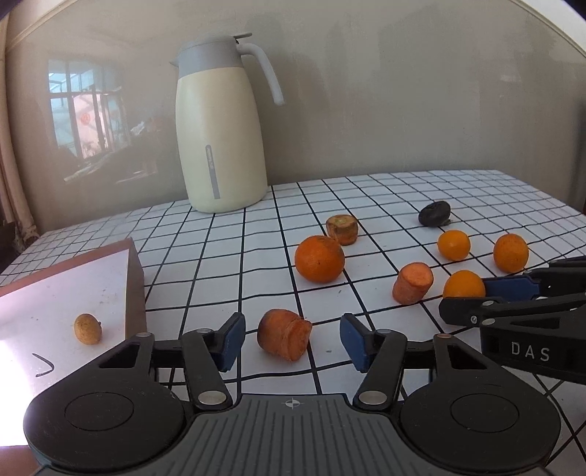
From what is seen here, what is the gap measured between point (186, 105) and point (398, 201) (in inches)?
13.19

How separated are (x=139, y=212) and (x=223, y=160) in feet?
0.718

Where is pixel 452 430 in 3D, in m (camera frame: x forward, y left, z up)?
(0.043, -0.035, -0.039)

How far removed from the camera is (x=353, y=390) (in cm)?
14.0

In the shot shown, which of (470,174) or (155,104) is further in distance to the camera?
(470,174)

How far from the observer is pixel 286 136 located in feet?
1.579

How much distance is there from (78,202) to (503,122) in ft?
3.459

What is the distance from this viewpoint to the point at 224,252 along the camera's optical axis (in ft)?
0.967

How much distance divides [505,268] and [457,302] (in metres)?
0.112

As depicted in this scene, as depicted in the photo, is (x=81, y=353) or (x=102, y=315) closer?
(x=81, y=353)

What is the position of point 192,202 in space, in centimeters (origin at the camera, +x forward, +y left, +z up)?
(40.3, 15.6, 7.8)

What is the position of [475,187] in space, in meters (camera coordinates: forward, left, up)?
(0.421, -0.343, 0.123)

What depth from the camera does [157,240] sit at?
34.0 cm

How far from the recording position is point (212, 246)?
309mm

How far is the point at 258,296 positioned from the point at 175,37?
0.495 meters

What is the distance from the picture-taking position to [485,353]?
101 millimetres

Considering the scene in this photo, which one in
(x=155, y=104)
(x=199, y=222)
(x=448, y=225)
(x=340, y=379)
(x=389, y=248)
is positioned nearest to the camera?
(x=340, y=379)

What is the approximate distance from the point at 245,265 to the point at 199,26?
45.6cm

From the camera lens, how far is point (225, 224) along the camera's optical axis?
1.179 ft

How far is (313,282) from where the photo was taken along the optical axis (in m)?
0.234

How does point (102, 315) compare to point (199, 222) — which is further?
point (199, 222)

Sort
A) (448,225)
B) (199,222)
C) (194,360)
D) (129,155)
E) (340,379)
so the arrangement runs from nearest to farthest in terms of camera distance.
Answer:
1. (194,360)
2. (340,379)
3. (448,225)
4. (199,222)
5. (129,155)

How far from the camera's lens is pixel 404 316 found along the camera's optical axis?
18.6cm
